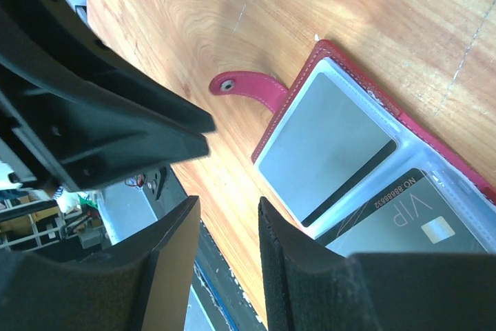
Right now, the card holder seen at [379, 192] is seventy-five millimetres from the gripper tips.
